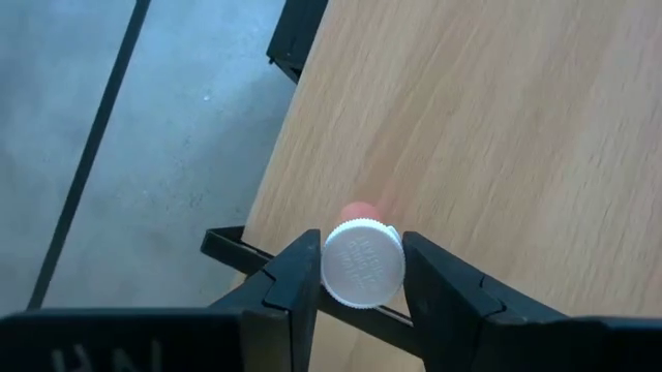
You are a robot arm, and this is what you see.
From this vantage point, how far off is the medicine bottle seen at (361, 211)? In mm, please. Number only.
164
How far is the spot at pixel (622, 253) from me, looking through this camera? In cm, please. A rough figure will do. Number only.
14
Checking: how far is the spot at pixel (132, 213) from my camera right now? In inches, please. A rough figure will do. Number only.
52
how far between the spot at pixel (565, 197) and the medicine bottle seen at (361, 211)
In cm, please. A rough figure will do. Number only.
9
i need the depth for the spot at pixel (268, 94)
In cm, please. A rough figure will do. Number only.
121
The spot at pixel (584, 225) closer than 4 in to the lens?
Nope
